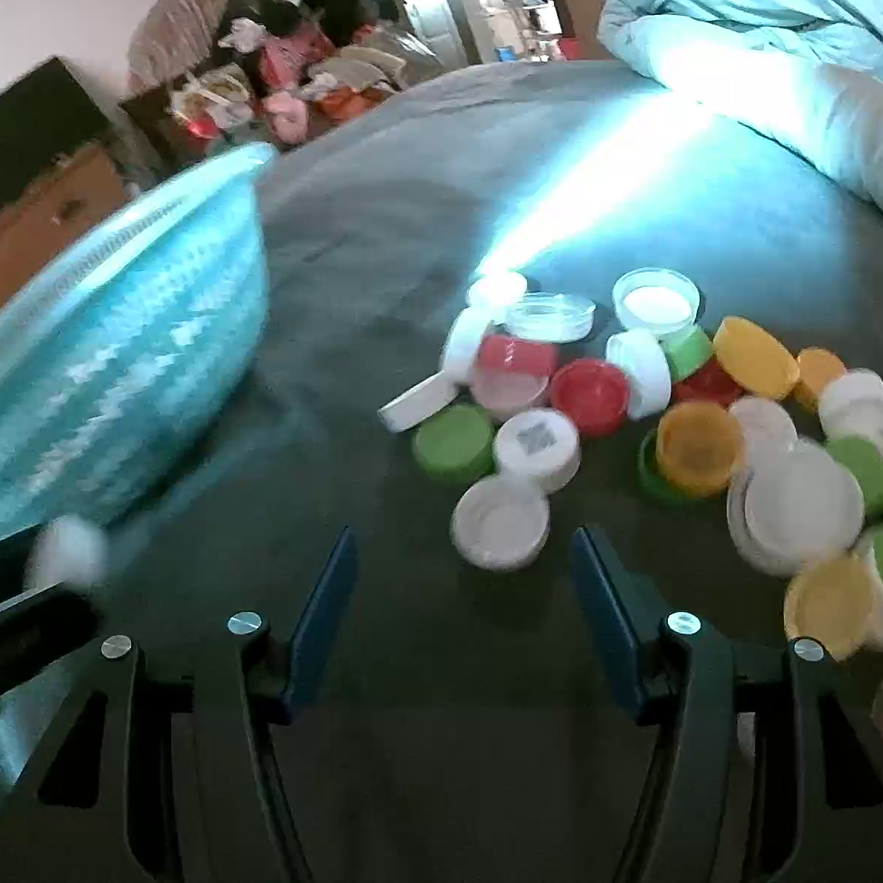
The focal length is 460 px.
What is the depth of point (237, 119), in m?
1.156
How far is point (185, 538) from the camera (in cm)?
17.5
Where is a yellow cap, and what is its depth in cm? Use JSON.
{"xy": [756, 360], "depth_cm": 15.2}
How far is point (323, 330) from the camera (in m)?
0.256
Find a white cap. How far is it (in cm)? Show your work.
Location: (433, 394)
Edges: (384, 425), (452, 382)
Apparent span = sqrt((452 - 384)^2 + (425 - 382)^2) = 80 px
Actual span: about 3.1 cm
Distance from the camera = focal length * actual span / apparent span = 460 * 3.1 / 80 = 17.8 cm
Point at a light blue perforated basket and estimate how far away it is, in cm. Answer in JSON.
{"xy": [85, 387], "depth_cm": 12.7}
